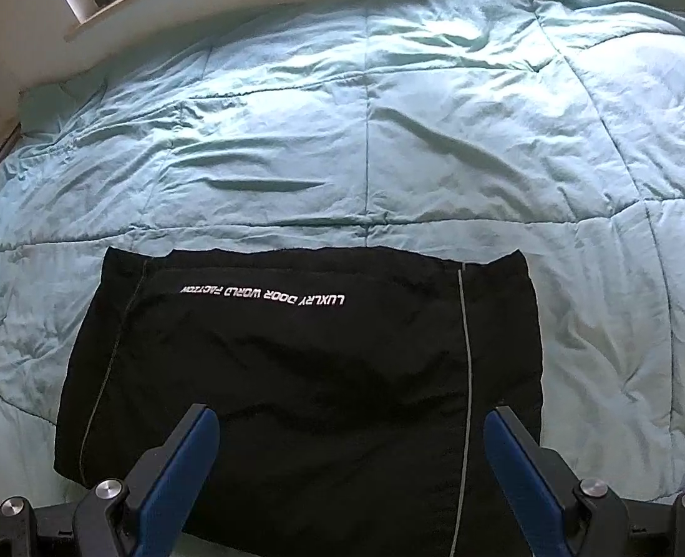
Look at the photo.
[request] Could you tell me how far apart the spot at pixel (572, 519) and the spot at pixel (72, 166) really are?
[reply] 101.6 centimetres
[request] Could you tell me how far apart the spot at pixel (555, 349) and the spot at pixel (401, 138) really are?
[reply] 37.1 centimetres
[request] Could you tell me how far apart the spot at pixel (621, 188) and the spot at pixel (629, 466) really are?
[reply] 33.1 centimetres
